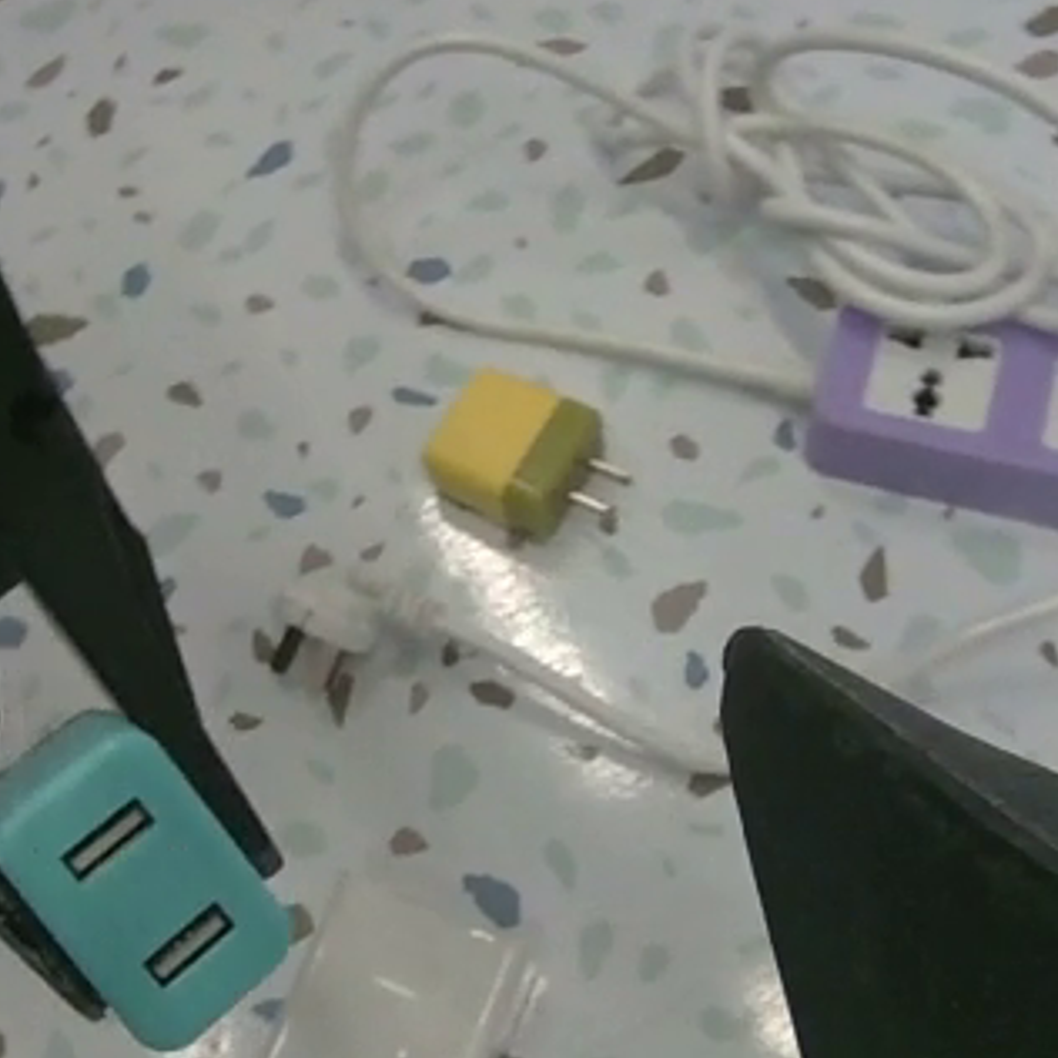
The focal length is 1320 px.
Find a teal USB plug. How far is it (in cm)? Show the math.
Pixel: (98, 832)
Edge pixels: (35, 751), (234, 1003)
Size in pixels = √((234 - 35)² + (1003 - 751)²) = 321 px
Physical size ≈ 4.4 cm
Distance from the camera = focal length × physical size / size in pixels = 1320 × 4.4 / 321 = 18.1 cm
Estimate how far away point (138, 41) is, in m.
0.569
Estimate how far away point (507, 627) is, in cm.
40.9
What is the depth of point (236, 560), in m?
0.440
